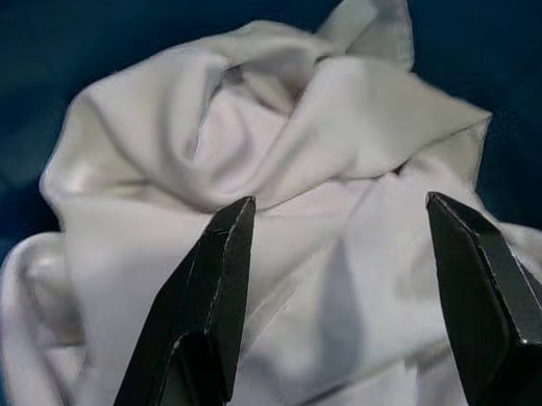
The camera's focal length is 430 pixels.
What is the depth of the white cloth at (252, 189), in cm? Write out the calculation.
Actual size ≈ 21.1 cm
Edges: (42, 189), (472, 189)
Size in pixels = 472 − 42 = 430 px
Depth = focal length × actual size ÷ size in pixels = 430 × 21.1 ÷ 430 = 21.1 cm
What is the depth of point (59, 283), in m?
0.15
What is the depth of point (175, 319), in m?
0.07
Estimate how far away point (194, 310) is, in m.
0.07
